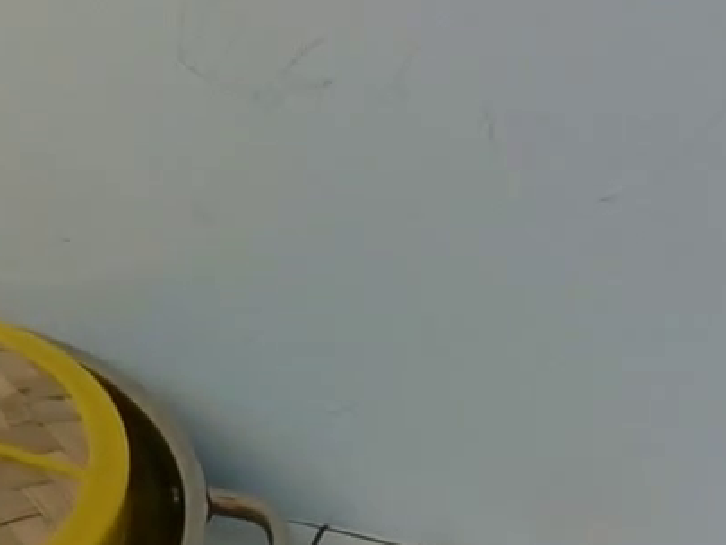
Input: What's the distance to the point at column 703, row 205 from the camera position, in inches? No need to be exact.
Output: 23
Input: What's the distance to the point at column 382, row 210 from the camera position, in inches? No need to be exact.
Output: 25
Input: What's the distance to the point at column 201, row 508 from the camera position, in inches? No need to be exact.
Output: 23
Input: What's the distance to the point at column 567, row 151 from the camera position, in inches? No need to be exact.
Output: 24
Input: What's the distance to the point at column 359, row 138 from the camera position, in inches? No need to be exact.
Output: 24
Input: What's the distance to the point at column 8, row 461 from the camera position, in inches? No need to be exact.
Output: 22
